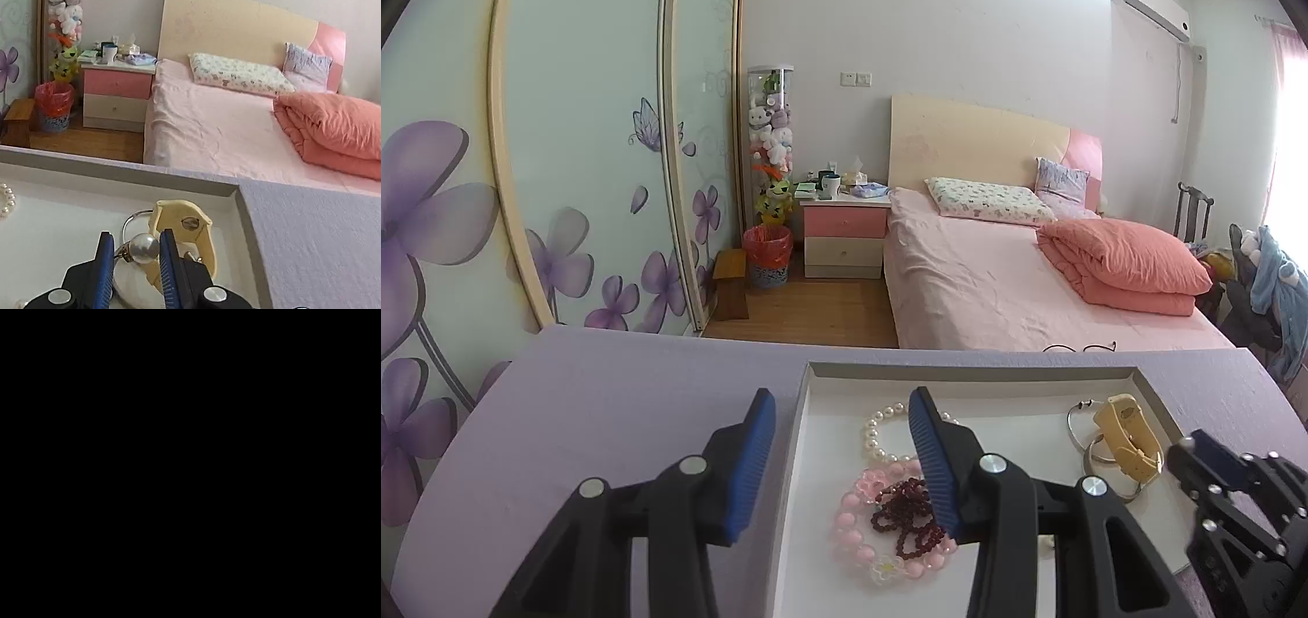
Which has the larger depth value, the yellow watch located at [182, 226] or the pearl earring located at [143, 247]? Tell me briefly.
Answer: The yellow watch, it's more distant.
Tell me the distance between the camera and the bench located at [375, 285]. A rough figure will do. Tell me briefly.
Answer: It's 23 centimetres away.
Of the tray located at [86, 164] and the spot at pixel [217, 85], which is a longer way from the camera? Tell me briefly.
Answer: My answer is the spot at pixel [217, 85].
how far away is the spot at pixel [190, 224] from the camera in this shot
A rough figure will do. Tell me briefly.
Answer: Maybe 22 centimetres.
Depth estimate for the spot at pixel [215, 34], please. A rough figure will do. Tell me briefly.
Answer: Around 196 centimetres.
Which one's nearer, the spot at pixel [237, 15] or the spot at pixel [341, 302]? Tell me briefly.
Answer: It's the spot at pixel [341, 302].
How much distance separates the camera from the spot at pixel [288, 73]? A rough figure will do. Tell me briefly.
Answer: Around 200 centimetres.
